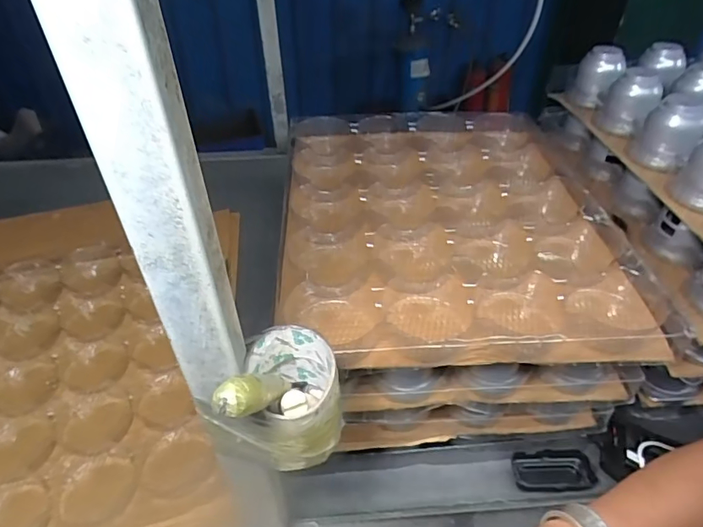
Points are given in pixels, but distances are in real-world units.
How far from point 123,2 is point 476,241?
0.566 metres

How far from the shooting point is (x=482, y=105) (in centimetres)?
247.5

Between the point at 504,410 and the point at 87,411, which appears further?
the point at 87,411

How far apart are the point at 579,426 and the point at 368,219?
0.414 m

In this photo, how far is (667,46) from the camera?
0.780 meters

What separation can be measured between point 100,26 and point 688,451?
48.5cm

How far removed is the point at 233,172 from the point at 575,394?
3.578 ft

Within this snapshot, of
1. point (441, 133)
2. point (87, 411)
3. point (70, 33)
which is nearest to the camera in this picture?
point (70, 33)

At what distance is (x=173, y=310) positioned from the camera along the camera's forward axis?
30.9cm

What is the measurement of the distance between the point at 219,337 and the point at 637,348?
18.07 inches

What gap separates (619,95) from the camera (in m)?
0.730

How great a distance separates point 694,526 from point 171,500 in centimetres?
60.0

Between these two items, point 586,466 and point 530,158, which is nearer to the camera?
point 586,466

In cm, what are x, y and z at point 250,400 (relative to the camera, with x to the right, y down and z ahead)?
(-6.3, 8.5, 29.9)

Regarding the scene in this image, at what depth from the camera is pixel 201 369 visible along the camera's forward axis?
348 millimetres

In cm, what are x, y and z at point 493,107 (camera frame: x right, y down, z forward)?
(74.5, -82.1, 252.8)

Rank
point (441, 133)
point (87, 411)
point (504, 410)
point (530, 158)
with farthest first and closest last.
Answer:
1. point (441, 133)
2. point (530, 158)
3. point (87, 411)
4. point (504, 410)

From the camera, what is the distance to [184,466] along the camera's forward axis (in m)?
0.681

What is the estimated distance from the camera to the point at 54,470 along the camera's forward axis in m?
0.675

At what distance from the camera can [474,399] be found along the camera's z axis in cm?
58.6

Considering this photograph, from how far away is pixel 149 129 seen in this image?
0.748 ft

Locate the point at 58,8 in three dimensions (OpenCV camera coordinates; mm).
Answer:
(-118, -103, 193)

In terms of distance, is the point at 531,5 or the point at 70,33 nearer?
the point at 70,33
